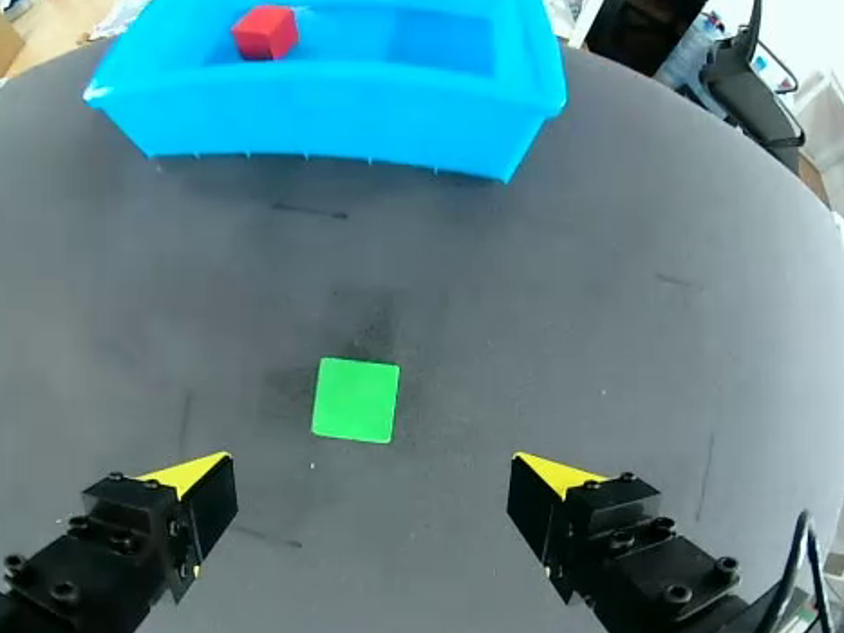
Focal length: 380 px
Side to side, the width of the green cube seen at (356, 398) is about 1.1 in.
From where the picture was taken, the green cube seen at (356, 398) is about 5.3 in away.
